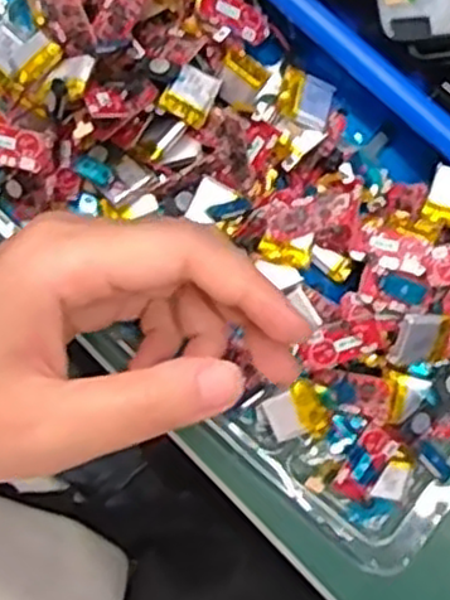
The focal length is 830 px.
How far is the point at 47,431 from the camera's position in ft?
0.75

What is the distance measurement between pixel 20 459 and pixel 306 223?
0.413 feet

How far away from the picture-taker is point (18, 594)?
35.4 cm

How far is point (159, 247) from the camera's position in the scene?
227mm

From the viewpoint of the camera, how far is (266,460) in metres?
0.31

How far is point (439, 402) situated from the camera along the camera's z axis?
30.3 centimetres

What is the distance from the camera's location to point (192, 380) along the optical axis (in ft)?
0.77

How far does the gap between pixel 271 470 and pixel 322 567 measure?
1.65 inches

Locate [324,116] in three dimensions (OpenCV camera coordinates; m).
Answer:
(0.038, -0.070, 0.309)

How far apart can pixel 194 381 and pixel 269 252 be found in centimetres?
8.3

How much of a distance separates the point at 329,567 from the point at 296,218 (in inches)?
5.03

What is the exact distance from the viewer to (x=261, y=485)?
12.49 inches

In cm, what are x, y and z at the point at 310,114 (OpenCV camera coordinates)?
(3.2, -7.0, 30.7)

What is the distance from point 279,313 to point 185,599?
9.19 inches

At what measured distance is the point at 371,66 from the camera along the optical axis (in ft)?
0.96

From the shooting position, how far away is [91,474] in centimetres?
49.9

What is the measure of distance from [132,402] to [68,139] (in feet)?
0.41

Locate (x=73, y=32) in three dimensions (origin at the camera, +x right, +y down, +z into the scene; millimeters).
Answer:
(-55, -97, 293)
